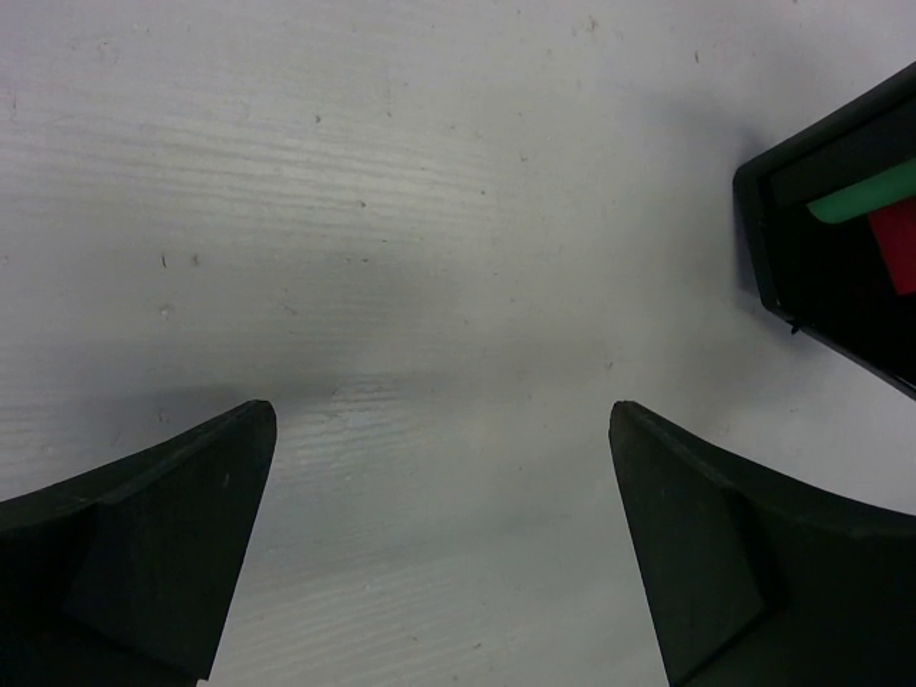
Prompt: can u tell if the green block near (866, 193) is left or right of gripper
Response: Right

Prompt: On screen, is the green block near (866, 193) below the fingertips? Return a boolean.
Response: False

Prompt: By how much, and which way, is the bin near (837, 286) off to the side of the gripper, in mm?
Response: Right: 180 mm

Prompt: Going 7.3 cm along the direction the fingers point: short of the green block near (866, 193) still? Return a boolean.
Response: True

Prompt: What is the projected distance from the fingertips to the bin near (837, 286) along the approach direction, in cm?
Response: Approx. 11 cm

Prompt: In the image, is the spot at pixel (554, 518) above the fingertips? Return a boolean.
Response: False

